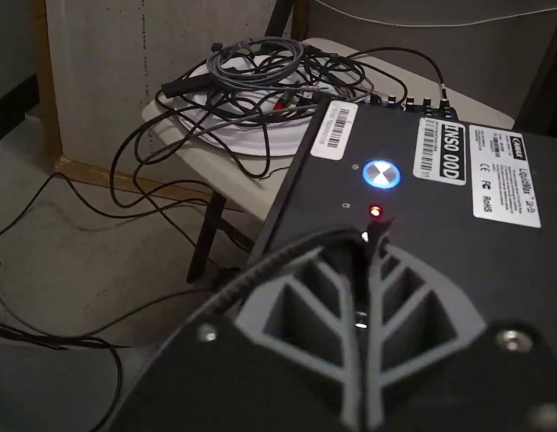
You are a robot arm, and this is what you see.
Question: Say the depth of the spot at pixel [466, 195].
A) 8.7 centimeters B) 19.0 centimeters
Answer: B

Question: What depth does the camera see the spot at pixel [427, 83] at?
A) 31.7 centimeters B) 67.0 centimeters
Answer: B

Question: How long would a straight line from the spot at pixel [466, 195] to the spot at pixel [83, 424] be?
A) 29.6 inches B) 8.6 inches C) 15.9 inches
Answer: A

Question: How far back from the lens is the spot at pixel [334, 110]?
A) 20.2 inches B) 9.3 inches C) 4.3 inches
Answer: B

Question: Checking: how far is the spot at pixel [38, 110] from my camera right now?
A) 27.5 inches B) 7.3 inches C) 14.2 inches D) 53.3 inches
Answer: D

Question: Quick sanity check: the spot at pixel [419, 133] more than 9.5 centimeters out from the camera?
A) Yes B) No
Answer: A

